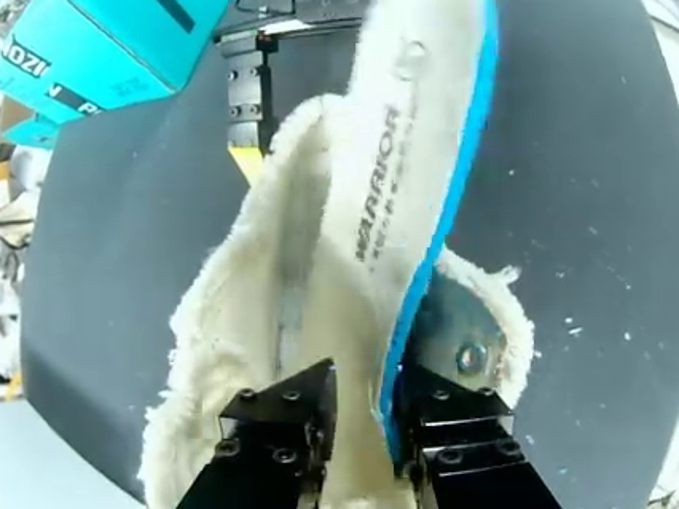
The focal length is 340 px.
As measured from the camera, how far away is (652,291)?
0.454 feet

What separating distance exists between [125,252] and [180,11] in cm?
20.9

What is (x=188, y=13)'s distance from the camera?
0.221m

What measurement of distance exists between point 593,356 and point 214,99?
309 mm

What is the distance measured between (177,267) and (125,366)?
3.81 inches

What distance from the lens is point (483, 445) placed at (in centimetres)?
6.6

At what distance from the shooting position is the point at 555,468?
0.138 meters

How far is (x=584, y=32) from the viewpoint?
0.168 m

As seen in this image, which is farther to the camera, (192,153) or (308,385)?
(192,153)

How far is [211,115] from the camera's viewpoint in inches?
8.86

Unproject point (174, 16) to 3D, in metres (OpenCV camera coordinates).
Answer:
(-0.146, -0.199, 0.209)

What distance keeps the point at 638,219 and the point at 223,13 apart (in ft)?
1.246

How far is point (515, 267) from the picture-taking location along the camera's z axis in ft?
0.536

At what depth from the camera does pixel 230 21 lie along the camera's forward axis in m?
0.244

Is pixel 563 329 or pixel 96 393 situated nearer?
pixel 563 329

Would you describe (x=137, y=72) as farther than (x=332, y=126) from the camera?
Yes

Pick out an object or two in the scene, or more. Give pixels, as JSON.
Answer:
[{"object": "insole", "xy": [396, 139]}]

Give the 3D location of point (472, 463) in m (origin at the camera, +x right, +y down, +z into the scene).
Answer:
(0.029, 0.048, 0.062)
